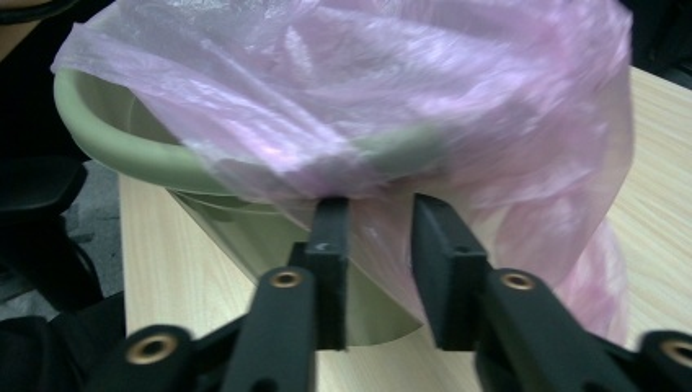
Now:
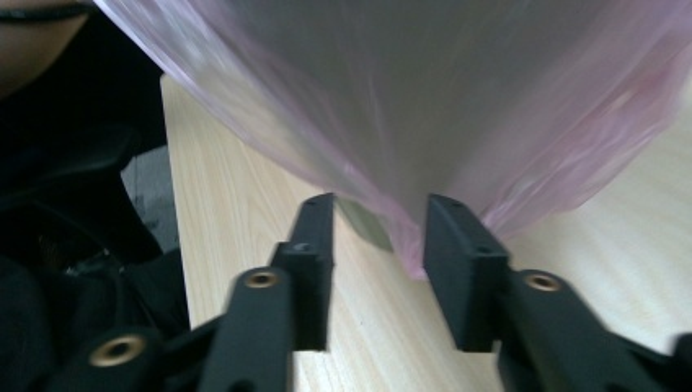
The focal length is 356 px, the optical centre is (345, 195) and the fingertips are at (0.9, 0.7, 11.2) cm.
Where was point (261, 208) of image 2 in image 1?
[218, 279]
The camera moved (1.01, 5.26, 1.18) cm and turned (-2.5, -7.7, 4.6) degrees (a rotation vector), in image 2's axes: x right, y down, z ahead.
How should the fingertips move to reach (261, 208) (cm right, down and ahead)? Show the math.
Match in image 1: (218, 279)
Lens distortion: small
Without the rotation = (218, 279) rotated by (2.5, 7.7, -4.6) degrees = (277, 268)
Disparity in y = 268 - 208 = 60 px
Pixels from centre = 268 - 195 = 73 px
Depth = (focal length × move down - pixels from centre × move ahead) / disparity = (356 × 5.26 - 73 × 1.18) / 60 = (1872.56 - 86.14) / 60 = 1786.42 / 60 = 29.8 cm
Right of the camera = (x - centre x) × depth / focal length = (261 - 345) × 29.8 / 356 = -7.0 cm
Down from the camera = (y - centre y) × depth / focal length = (208 - 195) × 29.8 / 356 = 1.1 cm
Offset = (right, down, depth) - fingertips = (-7.0, 1.1, 29.8) - (0.9, 0.7, 11.2) = (-7.9, 0.4, 18.6) cm
Between the fingers? no
